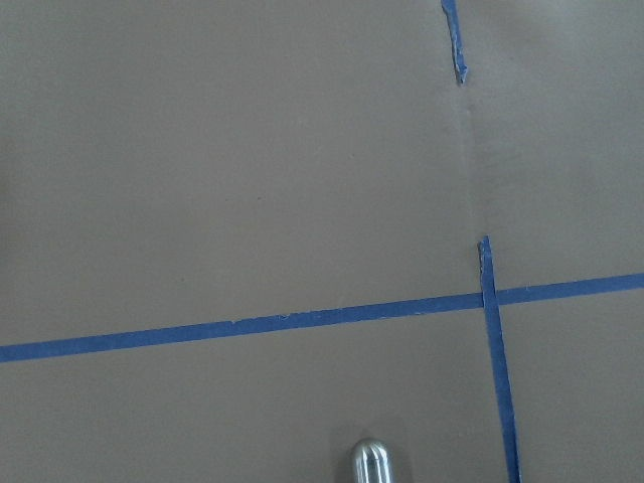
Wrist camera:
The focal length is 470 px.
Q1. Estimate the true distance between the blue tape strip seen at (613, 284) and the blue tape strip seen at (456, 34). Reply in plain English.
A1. Straight line: 20.1 centimeters.

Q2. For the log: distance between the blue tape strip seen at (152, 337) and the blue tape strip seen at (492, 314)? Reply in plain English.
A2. It's about 21.8 centimeters.

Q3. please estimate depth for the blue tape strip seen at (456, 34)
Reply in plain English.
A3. I'd say 32.6 centimeters.

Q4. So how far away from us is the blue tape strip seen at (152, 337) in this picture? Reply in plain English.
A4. That's 29.3 centimeters.

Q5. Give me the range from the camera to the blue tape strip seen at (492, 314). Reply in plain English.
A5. The depth is 30.6 centimeters.

